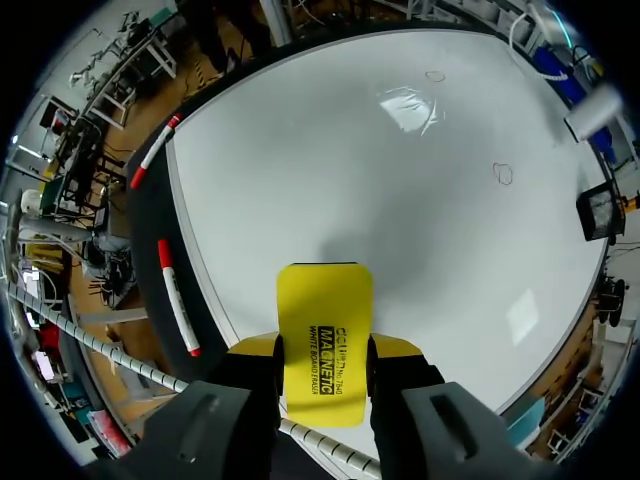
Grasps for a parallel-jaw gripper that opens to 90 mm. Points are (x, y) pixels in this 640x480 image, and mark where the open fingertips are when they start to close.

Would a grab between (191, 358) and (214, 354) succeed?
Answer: No

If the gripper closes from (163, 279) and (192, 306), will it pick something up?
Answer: No

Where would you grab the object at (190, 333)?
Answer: [[167, 306], [190, 284]]

